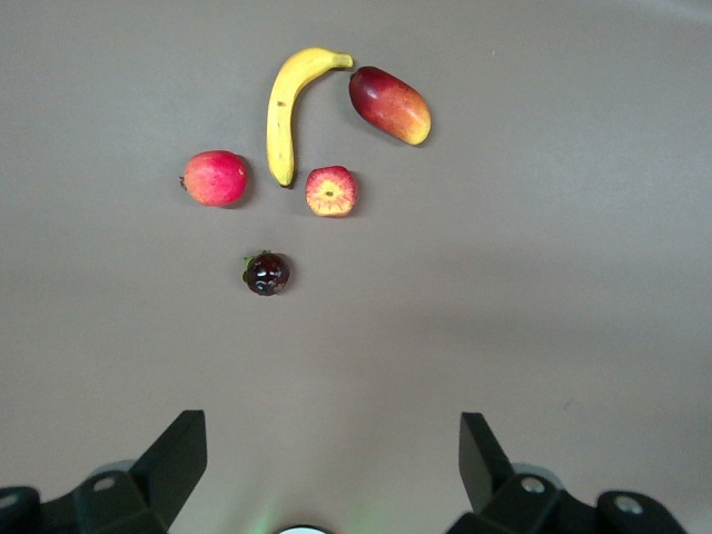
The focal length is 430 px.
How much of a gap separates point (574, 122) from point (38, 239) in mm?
787

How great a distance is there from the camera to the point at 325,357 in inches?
25.93

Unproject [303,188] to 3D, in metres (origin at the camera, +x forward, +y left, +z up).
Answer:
(0.613, 0.080, 0.118)

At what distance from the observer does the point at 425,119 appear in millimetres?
552

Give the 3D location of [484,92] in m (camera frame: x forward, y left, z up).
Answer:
(0.582, -0.169, 0.243)

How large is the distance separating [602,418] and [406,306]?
35.7 centimetres

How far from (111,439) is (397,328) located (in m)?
0.498

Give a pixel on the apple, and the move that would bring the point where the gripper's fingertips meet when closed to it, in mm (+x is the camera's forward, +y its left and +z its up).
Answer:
[330, 189], offset (386, 26, 167)

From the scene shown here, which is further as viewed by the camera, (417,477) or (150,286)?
(417,477)

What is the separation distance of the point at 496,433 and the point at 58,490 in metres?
0.726

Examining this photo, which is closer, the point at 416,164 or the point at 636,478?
the point at 416,164

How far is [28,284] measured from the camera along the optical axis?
64.5 cm

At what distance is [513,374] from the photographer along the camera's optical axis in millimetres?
656

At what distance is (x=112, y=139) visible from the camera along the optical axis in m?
0.603

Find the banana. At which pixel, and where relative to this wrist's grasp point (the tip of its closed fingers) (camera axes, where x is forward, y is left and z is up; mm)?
(286, 111), offset (395, 85, 270)

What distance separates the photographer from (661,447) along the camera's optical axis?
26.54 inches

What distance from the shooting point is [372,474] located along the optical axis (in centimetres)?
69.5

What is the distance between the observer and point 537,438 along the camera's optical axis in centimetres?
67.6
